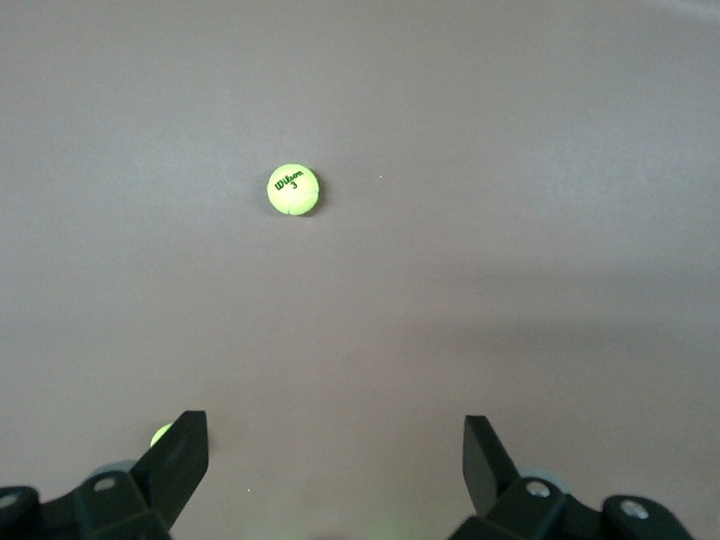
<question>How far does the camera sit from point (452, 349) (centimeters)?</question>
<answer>About 66 centimeters</answer>
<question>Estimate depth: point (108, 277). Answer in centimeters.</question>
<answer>About 65 centimeters</answer>
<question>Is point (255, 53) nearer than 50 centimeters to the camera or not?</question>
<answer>Nope</answer>
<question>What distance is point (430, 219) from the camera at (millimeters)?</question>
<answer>About 636 millimeters</answer>
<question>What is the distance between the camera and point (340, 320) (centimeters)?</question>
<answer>About 66 centimeters</answer>
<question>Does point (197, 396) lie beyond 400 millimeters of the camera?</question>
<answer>Yep</answer>
